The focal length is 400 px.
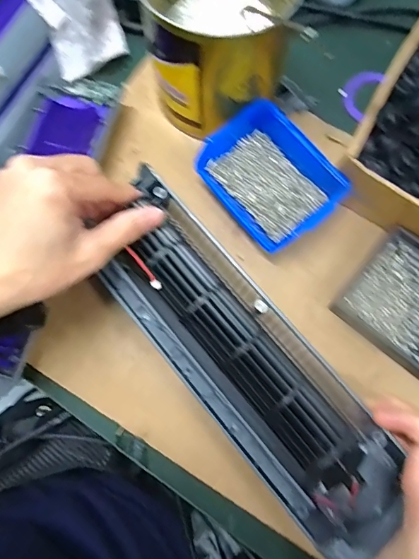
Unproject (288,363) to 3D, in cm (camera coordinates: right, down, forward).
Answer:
(5.6, 5.8, 28.8)

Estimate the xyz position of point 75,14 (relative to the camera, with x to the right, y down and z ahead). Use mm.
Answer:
(-127, -251, 366)

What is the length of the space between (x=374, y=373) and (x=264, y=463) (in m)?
0.128

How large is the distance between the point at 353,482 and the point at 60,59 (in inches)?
17.00

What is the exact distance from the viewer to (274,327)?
31.5cm

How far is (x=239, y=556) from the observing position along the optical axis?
0.448 metres

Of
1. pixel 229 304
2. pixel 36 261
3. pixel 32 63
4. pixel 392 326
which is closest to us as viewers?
pixel 36 261

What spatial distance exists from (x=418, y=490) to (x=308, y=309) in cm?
15.2

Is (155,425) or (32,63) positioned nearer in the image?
(155,425)

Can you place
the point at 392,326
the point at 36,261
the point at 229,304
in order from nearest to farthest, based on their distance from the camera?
the point at 36,261 < the point at 229,304 < the point at 392,326

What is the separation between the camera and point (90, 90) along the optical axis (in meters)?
0.378

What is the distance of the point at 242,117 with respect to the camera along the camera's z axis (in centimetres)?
33.5

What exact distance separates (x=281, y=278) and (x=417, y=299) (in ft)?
0.365

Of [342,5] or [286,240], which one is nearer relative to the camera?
[286,240]

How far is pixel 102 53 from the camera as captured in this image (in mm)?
381

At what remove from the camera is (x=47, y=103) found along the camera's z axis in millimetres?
359

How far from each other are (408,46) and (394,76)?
0.102ft

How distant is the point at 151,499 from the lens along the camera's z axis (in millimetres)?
396

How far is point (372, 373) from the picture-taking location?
0.343 meters

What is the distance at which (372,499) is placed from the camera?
27.2 centimetres

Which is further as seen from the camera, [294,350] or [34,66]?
[34,66]

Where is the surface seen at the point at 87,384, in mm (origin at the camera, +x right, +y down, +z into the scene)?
(-101, 87, 341)

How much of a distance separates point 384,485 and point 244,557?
0.821ft
